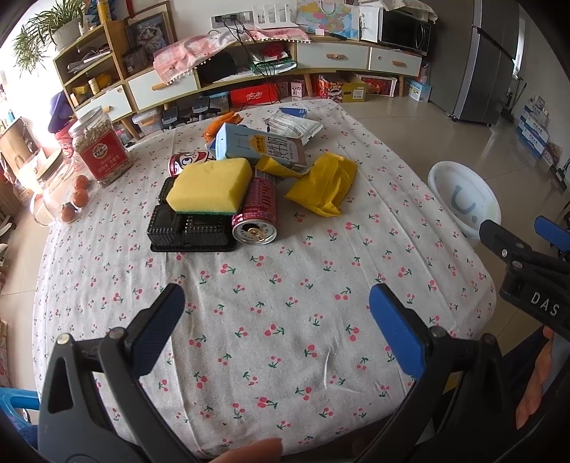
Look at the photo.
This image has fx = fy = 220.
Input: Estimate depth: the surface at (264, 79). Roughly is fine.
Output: 1082mm
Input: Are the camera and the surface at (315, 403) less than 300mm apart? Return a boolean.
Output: true
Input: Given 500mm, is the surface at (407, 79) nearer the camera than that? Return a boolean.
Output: false
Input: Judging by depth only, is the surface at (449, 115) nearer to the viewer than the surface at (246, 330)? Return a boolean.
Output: false
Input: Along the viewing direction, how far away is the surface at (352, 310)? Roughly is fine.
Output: 202mm
